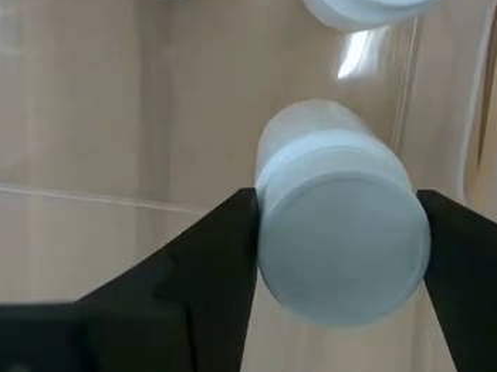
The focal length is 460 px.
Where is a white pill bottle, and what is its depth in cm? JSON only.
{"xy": [340, 243], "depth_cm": 9.1}
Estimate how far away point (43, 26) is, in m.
0.173
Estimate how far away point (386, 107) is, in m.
0.177
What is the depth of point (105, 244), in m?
0.185
